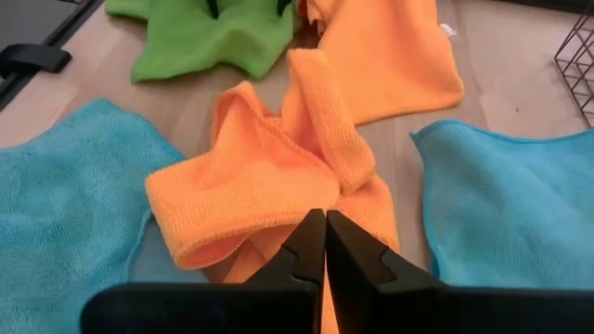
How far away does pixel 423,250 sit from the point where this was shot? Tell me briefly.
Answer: Looks like 21.1 centimeters.
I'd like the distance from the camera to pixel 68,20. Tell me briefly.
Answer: 30.7 centimeters from the camera.
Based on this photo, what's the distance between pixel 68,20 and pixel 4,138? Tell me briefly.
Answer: Roughly 15.3 centimeters.
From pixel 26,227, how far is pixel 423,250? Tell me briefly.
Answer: approx 24.3 centimeters
